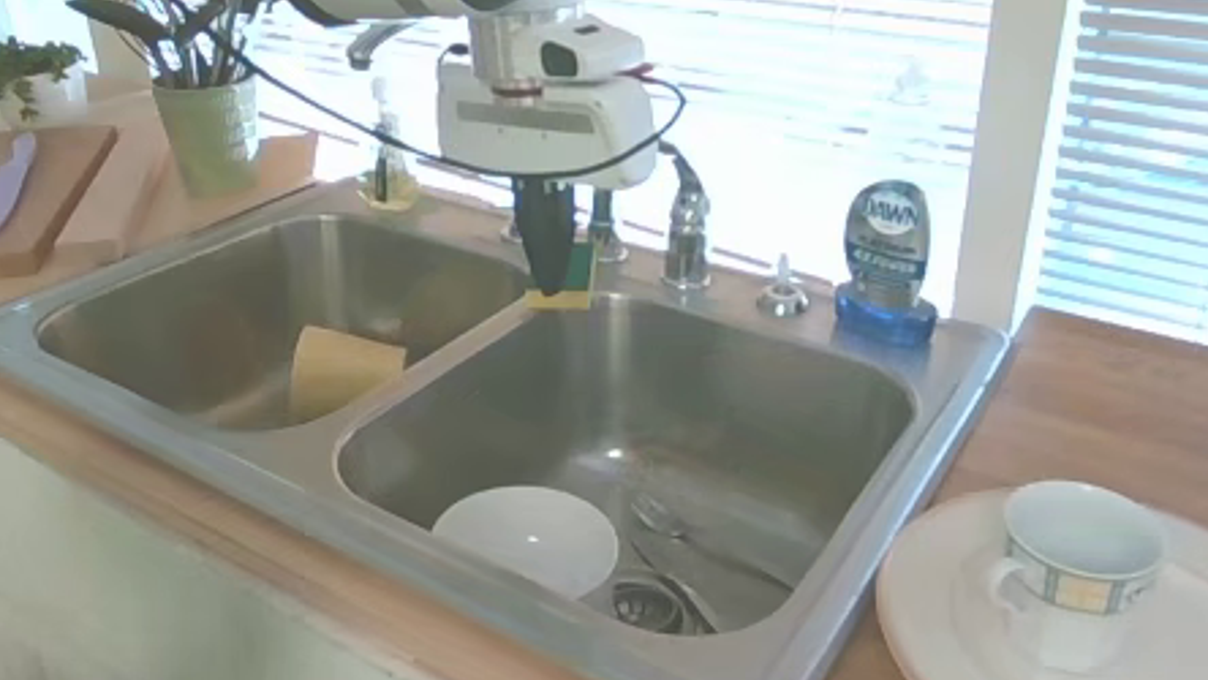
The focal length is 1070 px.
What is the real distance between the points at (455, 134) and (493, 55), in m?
0.112
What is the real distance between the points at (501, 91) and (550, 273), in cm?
14.8
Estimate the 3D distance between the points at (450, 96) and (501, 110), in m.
0.056
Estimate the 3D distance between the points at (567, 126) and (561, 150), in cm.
1.9
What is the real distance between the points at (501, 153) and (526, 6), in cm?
12.6
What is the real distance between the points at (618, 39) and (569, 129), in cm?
7.1
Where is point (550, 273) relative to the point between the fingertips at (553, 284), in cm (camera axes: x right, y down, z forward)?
-0.2, -0.9, -1.8
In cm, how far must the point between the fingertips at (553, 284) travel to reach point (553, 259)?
3.1
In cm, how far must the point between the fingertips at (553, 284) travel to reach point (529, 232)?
4.7
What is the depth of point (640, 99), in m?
0.743
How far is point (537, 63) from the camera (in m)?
0.738
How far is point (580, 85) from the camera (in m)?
0.730
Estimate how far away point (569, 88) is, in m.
0.735
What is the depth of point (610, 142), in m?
0.731
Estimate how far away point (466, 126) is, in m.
0.838
